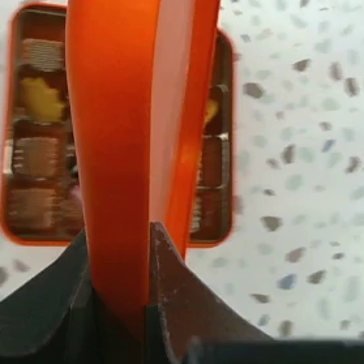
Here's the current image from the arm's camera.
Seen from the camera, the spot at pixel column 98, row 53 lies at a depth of 6.1 cm.
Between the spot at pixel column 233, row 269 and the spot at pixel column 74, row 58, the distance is 42.5 cm.
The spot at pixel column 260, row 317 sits 47.7 cm from the camera.
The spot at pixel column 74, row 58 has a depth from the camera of 6.2 cm.
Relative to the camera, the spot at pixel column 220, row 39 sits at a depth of 42.6 cm.
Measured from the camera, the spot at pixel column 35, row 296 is 8.8 cm away.
